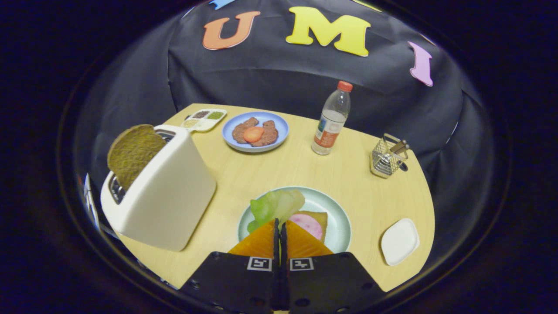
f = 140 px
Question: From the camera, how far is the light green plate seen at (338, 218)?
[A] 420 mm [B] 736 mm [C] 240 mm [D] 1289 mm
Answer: [C] 240 mm

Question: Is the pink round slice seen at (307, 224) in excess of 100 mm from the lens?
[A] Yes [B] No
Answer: [A] Yes

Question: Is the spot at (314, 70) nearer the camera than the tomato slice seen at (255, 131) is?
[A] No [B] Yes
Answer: [A] No

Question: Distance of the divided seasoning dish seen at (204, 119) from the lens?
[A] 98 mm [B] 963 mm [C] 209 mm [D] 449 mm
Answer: [D] 449 mm

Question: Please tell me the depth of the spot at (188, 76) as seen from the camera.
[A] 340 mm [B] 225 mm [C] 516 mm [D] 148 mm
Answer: [C] 516 mm

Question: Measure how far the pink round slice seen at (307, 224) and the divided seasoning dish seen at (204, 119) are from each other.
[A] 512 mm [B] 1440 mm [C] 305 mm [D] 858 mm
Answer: [A] 512 mm

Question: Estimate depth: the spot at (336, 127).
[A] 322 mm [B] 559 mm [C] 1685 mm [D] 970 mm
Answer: [A] 322 mm

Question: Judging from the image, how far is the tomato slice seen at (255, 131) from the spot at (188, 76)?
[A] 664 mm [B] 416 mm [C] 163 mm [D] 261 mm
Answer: [A] 664 mm

